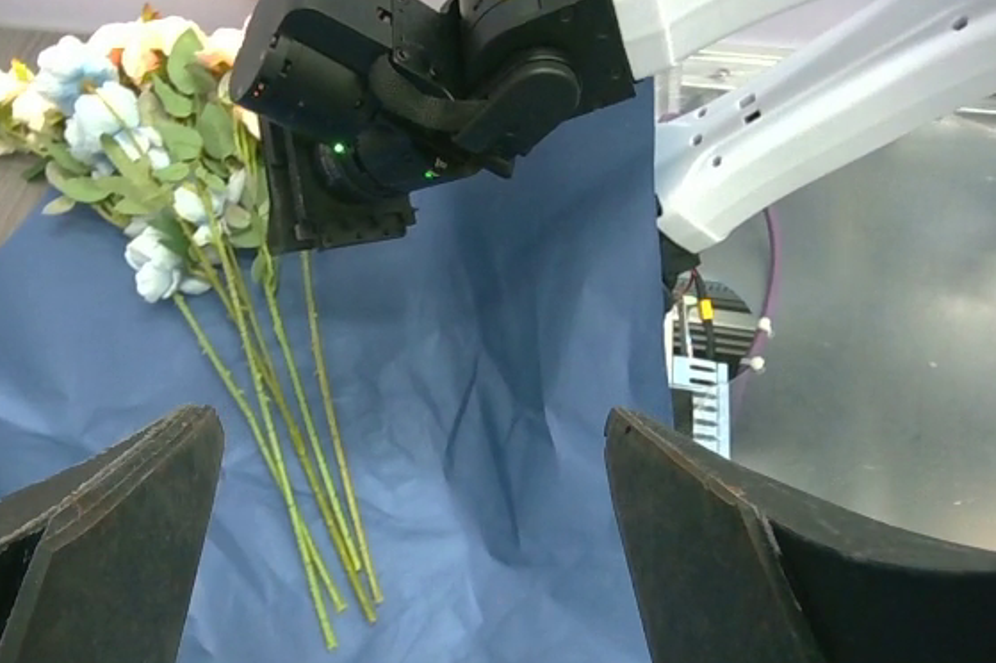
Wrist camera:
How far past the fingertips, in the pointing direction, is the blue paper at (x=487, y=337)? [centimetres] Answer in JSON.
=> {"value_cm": 22.0}
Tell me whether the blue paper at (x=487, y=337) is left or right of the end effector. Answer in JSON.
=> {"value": "right"}
